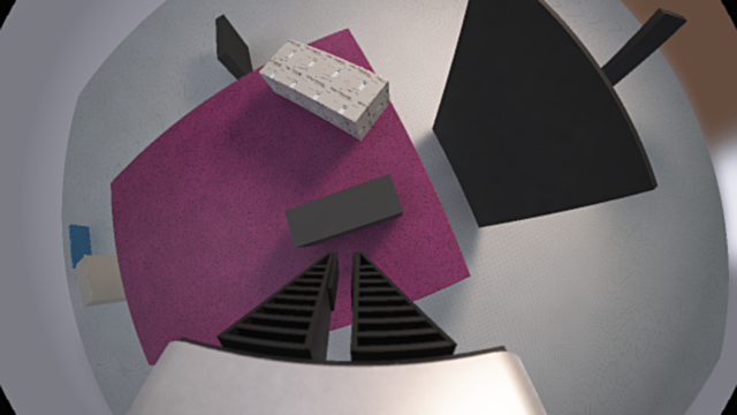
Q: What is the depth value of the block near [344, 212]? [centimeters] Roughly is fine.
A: 37
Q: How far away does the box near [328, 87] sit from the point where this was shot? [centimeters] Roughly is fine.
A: 39
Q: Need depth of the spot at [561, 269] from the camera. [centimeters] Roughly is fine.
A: 120
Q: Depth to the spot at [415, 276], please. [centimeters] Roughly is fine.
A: 41
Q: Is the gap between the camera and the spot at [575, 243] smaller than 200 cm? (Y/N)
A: Y
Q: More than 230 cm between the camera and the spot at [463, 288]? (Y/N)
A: N
